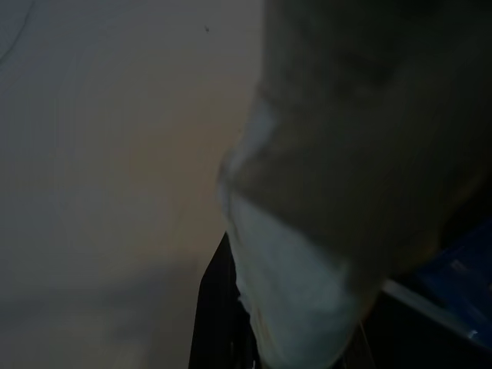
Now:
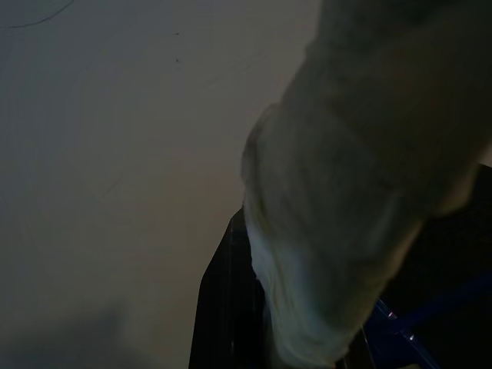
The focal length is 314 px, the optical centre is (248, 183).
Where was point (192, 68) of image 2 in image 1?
[247, 33]
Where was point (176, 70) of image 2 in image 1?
[228, 46]
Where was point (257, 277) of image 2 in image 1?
on the gripper
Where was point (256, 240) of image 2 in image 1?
moved
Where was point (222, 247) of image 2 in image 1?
on the gripper
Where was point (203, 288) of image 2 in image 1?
on the gripper
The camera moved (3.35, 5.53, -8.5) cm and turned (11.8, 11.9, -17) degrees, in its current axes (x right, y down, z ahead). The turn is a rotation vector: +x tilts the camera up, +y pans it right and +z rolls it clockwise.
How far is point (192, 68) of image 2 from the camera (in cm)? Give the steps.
In image 1: (247, 33)
Lens distortion: small
Corrected for the turn = (247, 33) rotated by (-11.8, -11.9, 17) degrees = (216, 101)
Parallax in y = 101 - 68 = 33 px
Pixels from centre = 101 - 183 = -82 px
Depth = (focal length * move down - pixels from centre * move ahead) / parallax = (314 * 5.53 - (-82) * (-8.5)) / 33 = (1736.42 - 697) / 33 = 1039.42 / 33 = 31.5 cm
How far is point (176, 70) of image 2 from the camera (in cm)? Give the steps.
In image 1: (228, 46)
Lens distortion: small
Corrected for the turn = (228, 46) rotated by (-11.8, -11.9, 17) degrees = (196, 106)
Parallax in y = 106 - 70 = 36 px
Pixels from centre = 106 - 183 = -77 px
Depth = (focal length * move down - pixels from centre * move ahead) / parallax = (314 * 5.53 - (-77) * (-8.5)) / 36 = (1736.42 - 654.5) / 36 = 1081.92 / 36 = 30.1 cm
